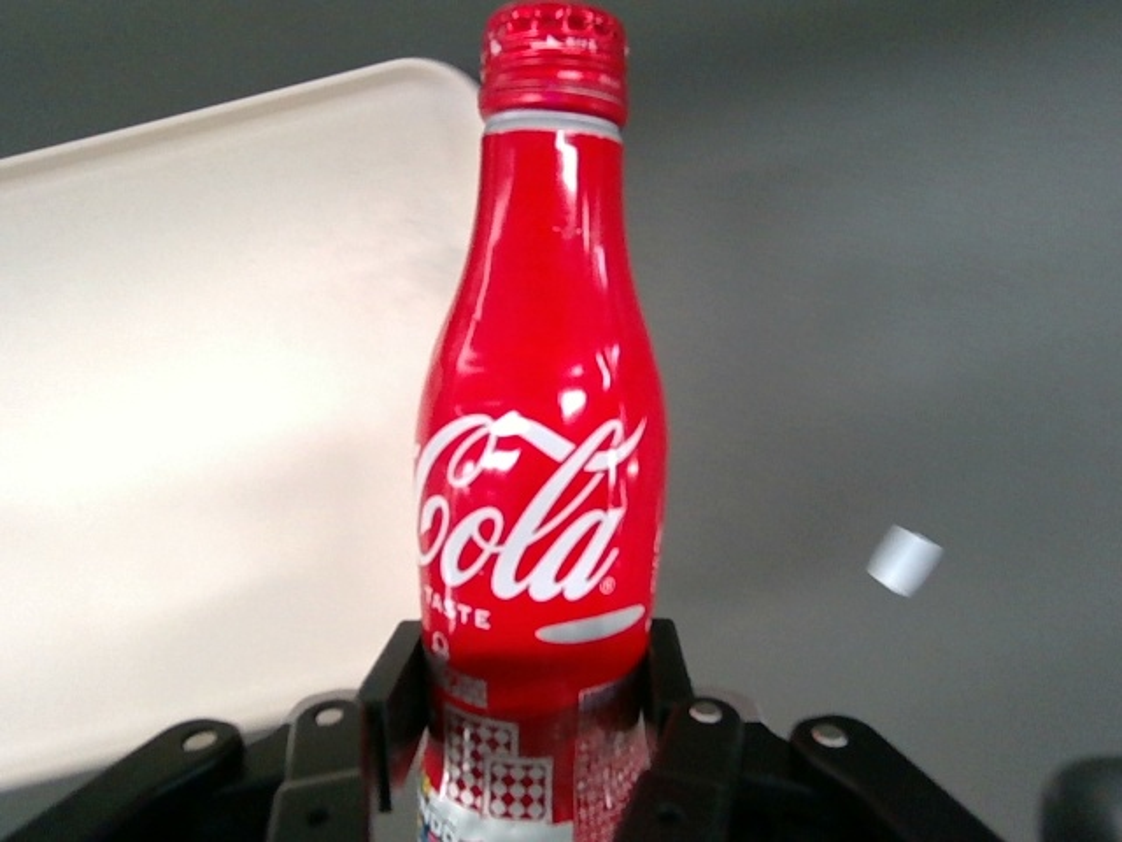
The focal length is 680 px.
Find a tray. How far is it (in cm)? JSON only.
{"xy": [195, 423], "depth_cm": 30.5}
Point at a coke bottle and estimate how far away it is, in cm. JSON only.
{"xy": [539, 455], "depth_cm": 11.4}
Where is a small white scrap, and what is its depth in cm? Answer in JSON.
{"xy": [903, 562], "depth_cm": 32.9}
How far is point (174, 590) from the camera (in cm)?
31.5
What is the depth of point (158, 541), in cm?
31.1
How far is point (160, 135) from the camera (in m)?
0.281
